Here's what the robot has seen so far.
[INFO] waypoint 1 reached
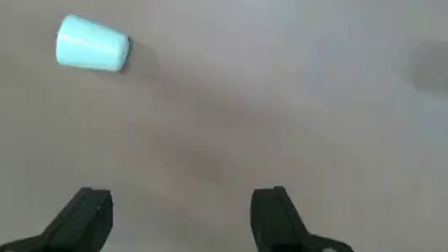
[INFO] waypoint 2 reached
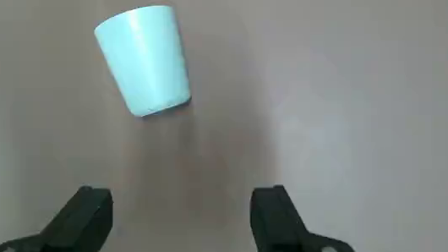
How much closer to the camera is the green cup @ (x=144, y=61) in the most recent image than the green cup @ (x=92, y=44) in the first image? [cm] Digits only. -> 18.3
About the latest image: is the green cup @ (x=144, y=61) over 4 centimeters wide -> yes
